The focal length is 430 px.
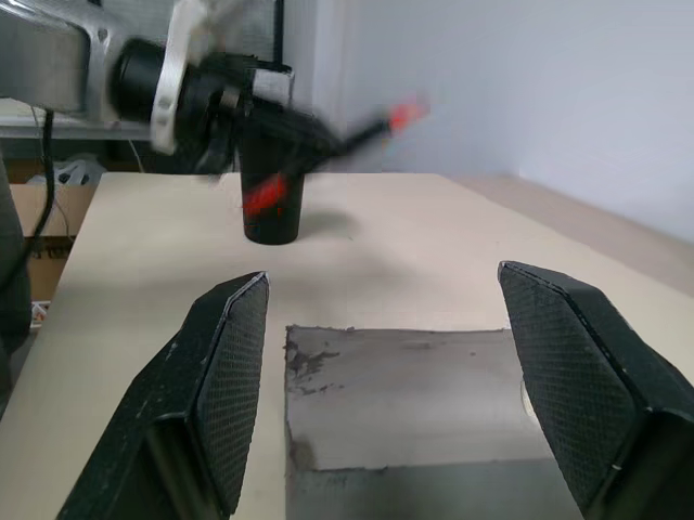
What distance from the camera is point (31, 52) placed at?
22.1 cm

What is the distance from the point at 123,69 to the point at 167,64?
33 millimetres

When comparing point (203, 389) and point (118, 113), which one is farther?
point (118, 113)

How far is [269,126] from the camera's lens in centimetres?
24.5

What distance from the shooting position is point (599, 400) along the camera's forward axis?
2.54 inches

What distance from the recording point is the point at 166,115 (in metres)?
0.232

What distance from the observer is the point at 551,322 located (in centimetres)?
7.9

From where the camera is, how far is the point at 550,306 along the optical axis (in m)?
0.079

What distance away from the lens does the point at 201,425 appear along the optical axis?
60 mm

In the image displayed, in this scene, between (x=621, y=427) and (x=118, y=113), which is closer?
(x=621, y=427)

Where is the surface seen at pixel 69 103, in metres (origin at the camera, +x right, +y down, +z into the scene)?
(-0.152, -0.086, 0.237)

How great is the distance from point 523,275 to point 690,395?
3.8 cm

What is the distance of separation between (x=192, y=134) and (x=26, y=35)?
91mm

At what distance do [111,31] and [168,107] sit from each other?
0.173 ft

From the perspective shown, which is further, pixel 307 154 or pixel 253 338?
pixel 307 154

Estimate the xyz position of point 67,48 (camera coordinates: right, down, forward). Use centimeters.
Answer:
(-14.3, -11.0, 22.3)

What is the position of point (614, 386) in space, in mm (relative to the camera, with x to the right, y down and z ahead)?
(40, 19, 62)

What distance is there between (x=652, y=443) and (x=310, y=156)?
0.224 m

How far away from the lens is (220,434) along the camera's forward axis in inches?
2.64

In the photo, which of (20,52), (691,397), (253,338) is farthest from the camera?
(20,52)

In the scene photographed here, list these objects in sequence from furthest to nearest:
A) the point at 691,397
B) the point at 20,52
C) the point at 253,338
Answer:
the point at 20,52 → the point at 253,338 → the point at 691,397

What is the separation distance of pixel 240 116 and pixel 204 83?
0.025 metres

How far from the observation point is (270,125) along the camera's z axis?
24.5cm
